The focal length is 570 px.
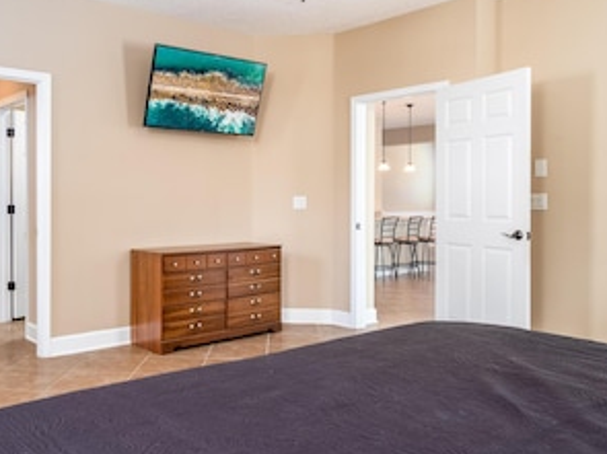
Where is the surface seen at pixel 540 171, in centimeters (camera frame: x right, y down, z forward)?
(163, -40, 437)

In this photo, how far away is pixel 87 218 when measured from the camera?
4.12m

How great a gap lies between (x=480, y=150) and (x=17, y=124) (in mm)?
3849

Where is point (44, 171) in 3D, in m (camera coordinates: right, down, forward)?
(-1.88, -0.40, 3.85)

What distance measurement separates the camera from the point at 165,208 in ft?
15.2

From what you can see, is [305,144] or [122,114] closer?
[122,114]

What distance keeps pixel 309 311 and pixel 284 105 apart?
192 cm

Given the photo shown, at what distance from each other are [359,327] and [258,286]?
1054 millimetres

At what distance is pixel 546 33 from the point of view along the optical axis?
14.1ft

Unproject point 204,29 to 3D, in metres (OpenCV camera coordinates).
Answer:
(-0.87, -1.71, 4.77)

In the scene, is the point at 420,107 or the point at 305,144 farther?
the point at 420,107

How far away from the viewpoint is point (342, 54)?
5226 millimetres

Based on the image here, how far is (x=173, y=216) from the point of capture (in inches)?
185

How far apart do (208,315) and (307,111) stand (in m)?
2.14

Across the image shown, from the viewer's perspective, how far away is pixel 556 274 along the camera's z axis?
4.30 metres

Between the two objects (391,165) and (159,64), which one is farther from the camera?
(391,165)

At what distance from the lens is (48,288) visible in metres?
3.88

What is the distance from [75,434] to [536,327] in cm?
388

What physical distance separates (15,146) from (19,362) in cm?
213

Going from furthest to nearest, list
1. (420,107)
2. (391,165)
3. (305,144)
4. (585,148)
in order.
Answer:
1. (391,165)
2. (420,107)
3. (305,144)
4. (585,148)

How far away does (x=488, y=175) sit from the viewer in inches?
163

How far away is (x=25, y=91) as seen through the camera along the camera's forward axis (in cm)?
424

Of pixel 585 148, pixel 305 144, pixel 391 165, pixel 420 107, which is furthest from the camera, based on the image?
pixel 391 165
